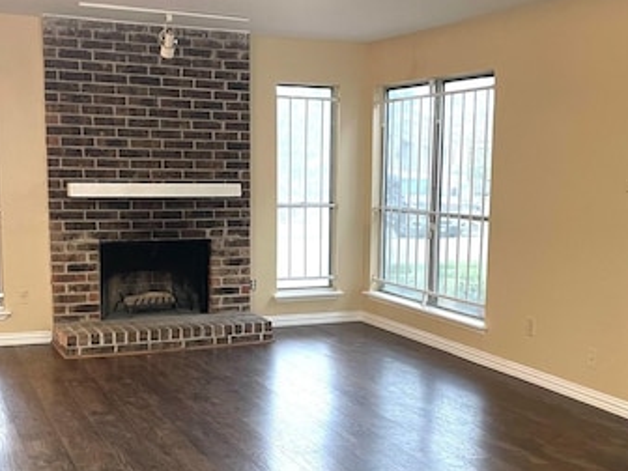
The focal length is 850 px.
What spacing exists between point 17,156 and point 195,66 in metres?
1.52

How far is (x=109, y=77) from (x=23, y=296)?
179 centimetres

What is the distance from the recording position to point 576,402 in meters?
5.01

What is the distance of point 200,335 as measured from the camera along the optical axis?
6405 mm

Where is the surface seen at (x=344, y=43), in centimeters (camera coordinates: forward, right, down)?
(744, 27, -163)

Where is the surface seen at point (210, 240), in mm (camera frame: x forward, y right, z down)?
(6999, -850, 44)

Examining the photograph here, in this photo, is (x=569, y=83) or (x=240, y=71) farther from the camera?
(x=240, y=71)

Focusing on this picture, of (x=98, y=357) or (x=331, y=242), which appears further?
(x=331, y=242)

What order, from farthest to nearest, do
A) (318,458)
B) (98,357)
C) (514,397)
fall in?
(98,357) > (514,397) > (318,458)

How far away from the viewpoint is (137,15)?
616cm

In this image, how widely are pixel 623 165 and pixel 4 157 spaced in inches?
171

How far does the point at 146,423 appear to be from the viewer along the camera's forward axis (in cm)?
453

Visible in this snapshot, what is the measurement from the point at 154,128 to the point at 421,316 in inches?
102

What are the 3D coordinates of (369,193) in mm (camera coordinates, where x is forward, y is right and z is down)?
(7566, 489, -366)

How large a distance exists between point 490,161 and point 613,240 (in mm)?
1355

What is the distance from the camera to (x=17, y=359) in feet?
19.6

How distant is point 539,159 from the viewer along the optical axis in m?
5.42

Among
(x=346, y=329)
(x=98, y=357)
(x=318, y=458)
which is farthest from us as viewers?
(x=346, y=329)

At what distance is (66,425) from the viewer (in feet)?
14.7

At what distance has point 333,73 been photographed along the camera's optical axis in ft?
24.3

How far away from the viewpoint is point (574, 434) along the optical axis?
4.39 metres

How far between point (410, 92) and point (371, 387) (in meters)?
2.84
